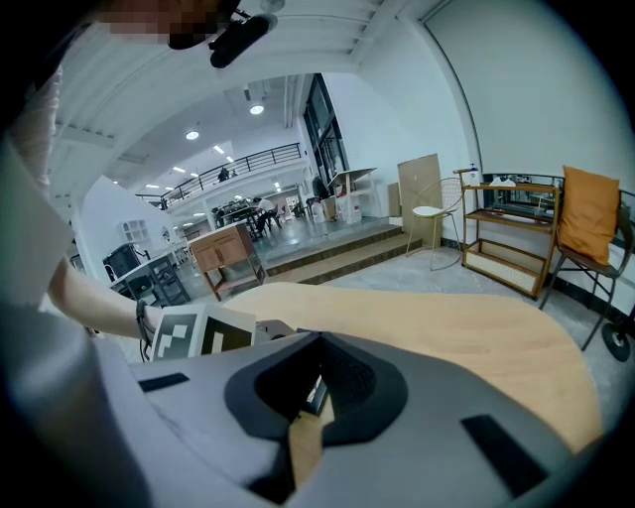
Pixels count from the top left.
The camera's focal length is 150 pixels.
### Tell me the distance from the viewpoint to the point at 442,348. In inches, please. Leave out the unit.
7.7

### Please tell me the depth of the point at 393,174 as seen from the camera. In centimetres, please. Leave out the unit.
184.1

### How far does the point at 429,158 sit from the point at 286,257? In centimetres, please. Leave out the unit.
200.9

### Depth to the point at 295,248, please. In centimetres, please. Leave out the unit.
202.8

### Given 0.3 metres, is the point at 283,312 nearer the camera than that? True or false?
False.

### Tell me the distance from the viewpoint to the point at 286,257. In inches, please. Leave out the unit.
72.7

